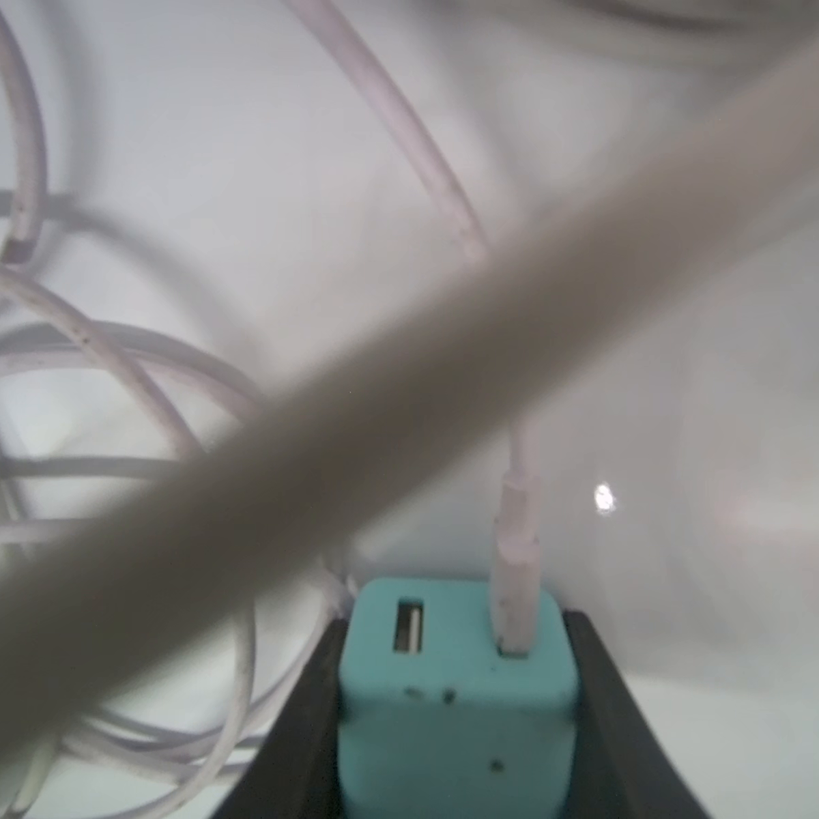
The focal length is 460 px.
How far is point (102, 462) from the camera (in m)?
0.097
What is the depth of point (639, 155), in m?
0.074
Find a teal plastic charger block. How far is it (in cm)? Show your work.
Position in the image: (454, 718)
Edge pixels: (341, 697), (576, 703)
Apparent span = √((576 − 341)² + (703 − 697)²) = 235 px
True span ≈ 3.7 cm
Distance = focal length × true span / apparent span = 460 × 3.7 / 235 = 7.2 cm
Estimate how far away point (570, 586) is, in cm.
9.9
